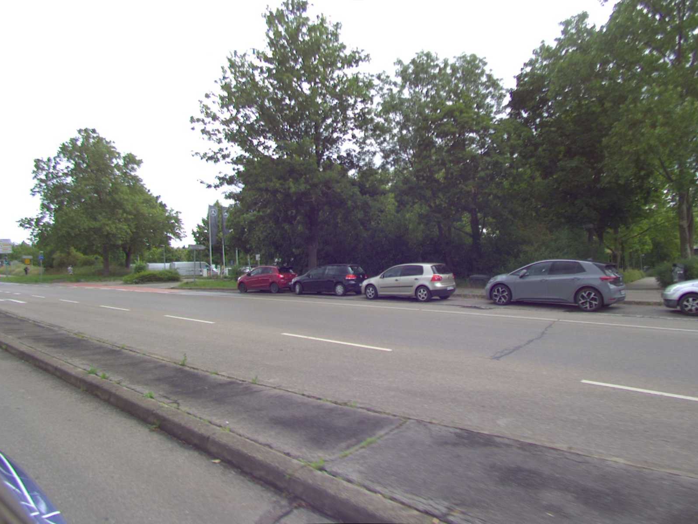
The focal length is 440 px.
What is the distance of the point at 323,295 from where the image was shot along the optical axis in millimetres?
20886

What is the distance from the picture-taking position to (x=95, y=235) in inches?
1957

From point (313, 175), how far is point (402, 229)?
11.1 metres

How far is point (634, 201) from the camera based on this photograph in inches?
1099

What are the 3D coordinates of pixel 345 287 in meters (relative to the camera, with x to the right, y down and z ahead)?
(-0.12, 1.13, 20.05)

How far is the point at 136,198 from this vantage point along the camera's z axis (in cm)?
5514

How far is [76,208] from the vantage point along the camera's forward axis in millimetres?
47207

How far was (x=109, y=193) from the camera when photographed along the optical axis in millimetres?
51376

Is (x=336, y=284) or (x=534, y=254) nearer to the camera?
(x=336, y=284)

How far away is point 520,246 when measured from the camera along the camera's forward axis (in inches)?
986

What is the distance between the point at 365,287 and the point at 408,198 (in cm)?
996

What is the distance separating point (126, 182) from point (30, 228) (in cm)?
1095

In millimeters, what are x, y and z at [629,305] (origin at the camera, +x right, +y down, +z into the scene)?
(9122, 1378, 13887)

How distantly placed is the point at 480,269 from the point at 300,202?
11490 millimetres

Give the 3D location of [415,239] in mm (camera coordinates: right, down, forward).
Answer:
(5347, -1763, 34729)

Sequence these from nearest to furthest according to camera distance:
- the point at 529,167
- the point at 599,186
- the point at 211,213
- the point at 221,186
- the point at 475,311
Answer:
the point at 475,311
the point at 221,186
the point at 599,186
the point at 529,167
the point at 211,213

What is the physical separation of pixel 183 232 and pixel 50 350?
48.8 meters

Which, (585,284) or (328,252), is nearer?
(585,284)

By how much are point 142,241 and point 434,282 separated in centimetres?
4555

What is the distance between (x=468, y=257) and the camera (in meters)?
27.7

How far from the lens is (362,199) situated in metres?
22.8

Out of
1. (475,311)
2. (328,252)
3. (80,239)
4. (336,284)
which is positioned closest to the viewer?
(475,311)

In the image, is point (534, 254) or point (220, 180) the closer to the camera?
point (220, 180)
